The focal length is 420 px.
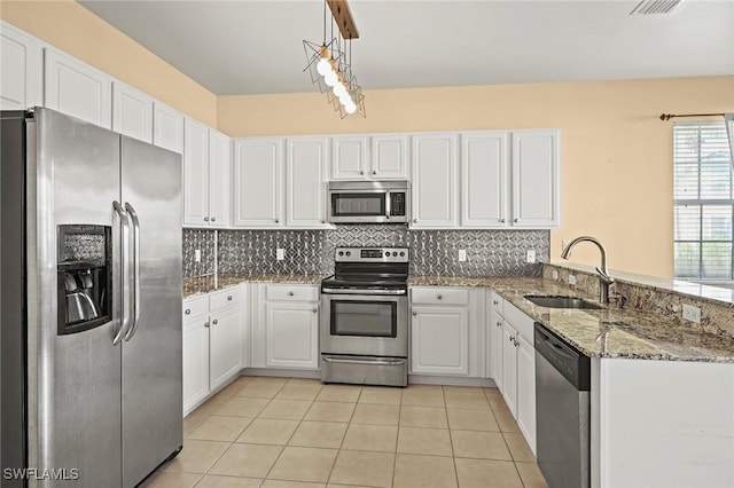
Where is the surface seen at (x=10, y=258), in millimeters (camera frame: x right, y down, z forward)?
(-1305, 53, 1534)

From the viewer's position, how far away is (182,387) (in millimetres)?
2520

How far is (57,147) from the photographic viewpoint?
1.59m

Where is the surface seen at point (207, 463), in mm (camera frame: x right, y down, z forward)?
(-903, 1240, 2363)

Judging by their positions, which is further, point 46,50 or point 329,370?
point 329,370

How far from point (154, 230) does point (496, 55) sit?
9.63 feet

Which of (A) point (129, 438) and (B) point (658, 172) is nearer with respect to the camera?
(A) point (129, 438)

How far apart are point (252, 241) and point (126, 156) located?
8.13ft

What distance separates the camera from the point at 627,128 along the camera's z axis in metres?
4.00

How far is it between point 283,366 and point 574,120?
3.59 metres

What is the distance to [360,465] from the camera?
92.0 inches

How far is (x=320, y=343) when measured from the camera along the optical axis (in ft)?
11.9

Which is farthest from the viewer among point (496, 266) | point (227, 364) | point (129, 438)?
point (496, 266)

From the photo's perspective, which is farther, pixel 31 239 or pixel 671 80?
pixel 671 80

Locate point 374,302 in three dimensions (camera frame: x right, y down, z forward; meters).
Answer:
(0.06, 0.50, 3.55)

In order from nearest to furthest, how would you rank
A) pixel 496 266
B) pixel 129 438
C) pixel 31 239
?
pixel 31 239 → pixel 129 438 → pixel 496 266

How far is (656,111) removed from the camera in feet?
13.0

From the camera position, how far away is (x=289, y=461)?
7.83ft

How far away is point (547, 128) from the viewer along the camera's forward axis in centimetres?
387

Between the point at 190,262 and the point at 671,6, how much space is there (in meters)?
4.13

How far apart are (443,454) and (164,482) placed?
5.01 feet

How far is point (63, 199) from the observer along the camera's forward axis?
1.60 meters

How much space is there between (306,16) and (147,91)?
4.92ft
